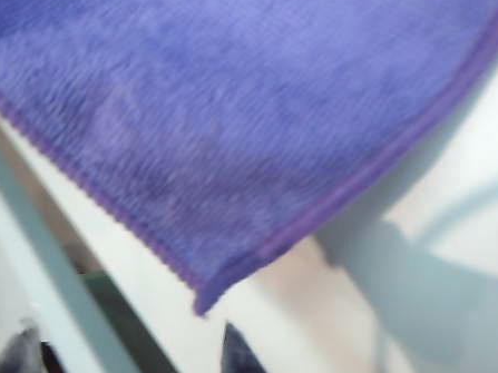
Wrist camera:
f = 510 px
Q1. to point at the cloth at [208, 32] how must the gripper move in left right and up down
Report lengths in centimeters. A rough figure will do. Digits only. Positive means right and down.
A1. (+2, -3)

Q2. How far in front of the tool tip does the cloth at [208, 32] sit along the gripper's pointing direction, ignoring sideways offset? Report lengths in centimeters. A rough figure will do. Digits only.
A2. 7

